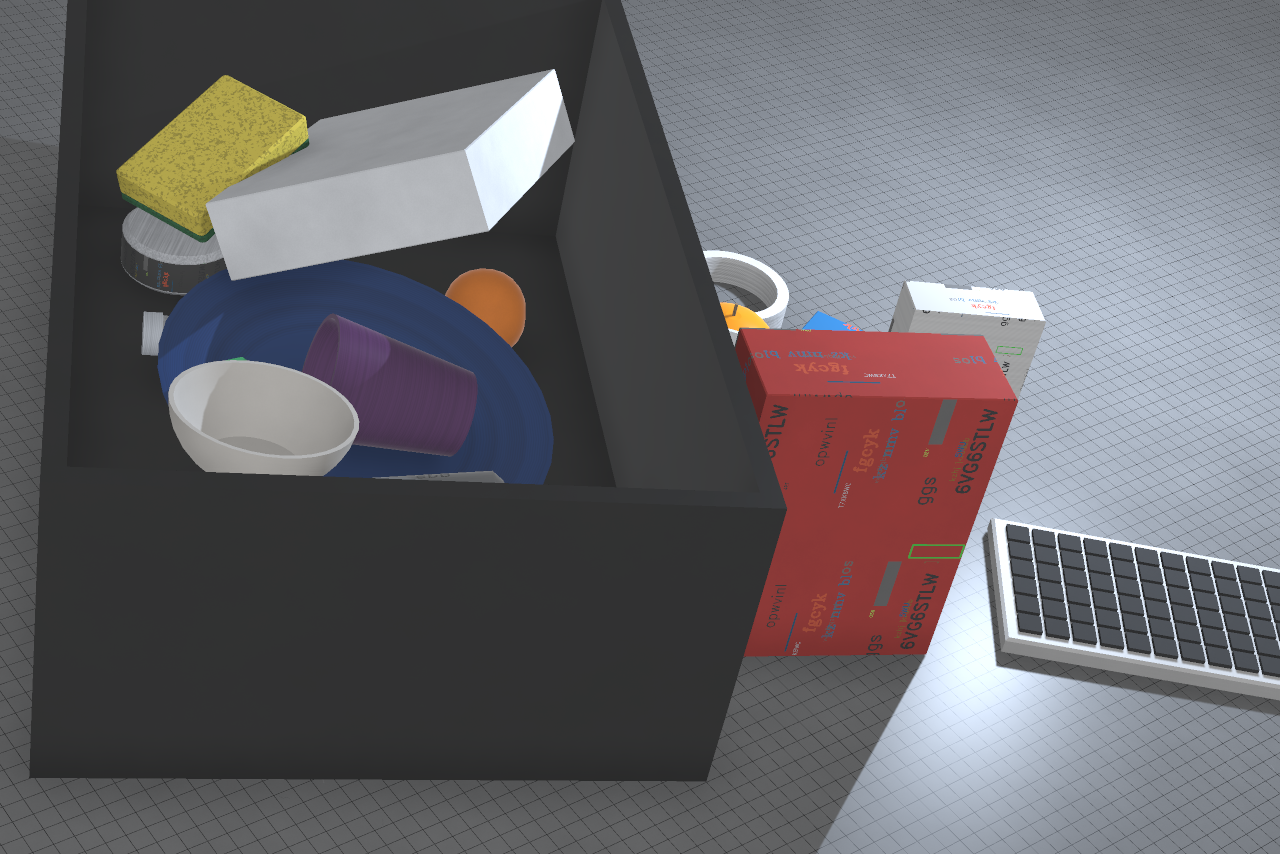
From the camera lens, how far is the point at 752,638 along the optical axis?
4.830 feet

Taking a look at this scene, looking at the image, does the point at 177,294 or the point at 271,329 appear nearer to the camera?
the point at 271,329

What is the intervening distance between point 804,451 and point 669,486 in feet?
0.369

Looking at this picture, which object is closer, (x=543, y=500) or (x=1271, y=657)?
(x=543, y=500)

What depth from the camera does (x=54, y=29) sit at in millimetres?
1943

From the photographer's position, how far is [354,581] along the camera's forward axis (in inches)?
48.68

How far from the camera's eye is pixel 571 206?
177.6 cm

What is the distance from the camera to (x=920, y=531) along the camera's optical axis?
4.730 ft

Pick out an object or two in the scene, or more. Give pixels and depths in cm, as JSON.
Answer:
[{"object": "box", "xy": [395, 177], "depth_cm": 143.8}]

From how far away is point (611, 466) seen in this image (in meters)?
1.608

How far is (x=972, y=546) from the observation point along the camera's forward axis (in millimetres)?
1619

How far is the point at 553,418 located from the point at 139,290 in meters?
0.320

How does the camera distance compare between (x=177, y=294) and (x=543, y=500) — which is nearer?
(x=543, y=500)

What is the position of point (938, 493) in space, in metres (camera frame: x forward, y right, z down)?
(1.424, 0.187, 0.042)

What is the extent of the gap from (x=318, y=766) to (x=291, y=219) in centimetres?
36.4

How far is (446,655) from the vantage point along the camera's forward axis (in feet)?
4.211

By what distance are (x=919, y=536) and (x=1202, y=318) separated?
0.587 metres

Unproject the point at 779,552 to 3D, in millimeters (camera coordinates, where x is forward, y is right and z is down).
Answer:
(1428, 88, 79)
